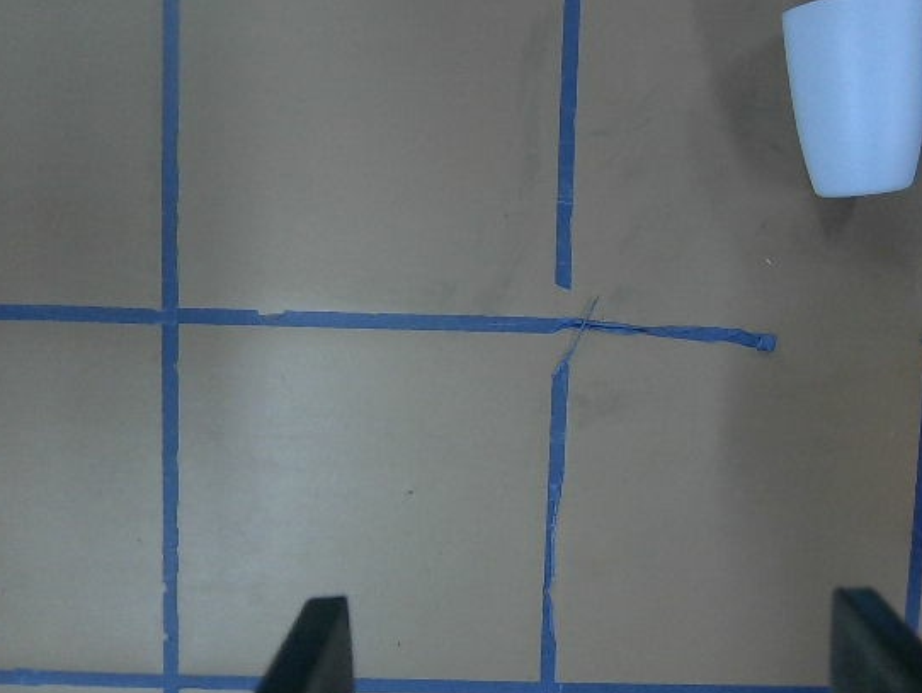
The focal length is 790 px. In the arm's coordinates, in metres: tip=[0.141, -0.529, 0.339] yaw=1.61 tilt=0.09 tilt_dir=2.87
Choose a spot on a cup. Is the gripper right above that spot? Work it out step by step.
Cup: at (858, 43)
Where the gripper would land: (537, 408)
Gap right in the picture ≈ 0.173 m
Gap up in the picture ≈ 0.199 m
Picture right, in the arm's axes = (cos(yaw), sin(yaw)) = (cos(1.61), sin(1.61)) = (-0.039, 0.999)
Picture up, in the arm's axes = (-sin(yaw), cos(yaw)) = (-0.999, -0.039)
Move = gap right * picture right + gap up * picture up = 0.173 * (-0.039, 0.999) + 0.199 * (-0.999, -0.039) = (-0.206, 0.165) m
Target = tip + move = (0.141, -0.529) + (-0.206, 0.165) = (-0.065, -0.364) m
Distance to move = sqrt((-0.206)^2 + 0.165^2) = 0.264 m
Lined up (within 0.02 m)? 0.264 >= 0.02, so no
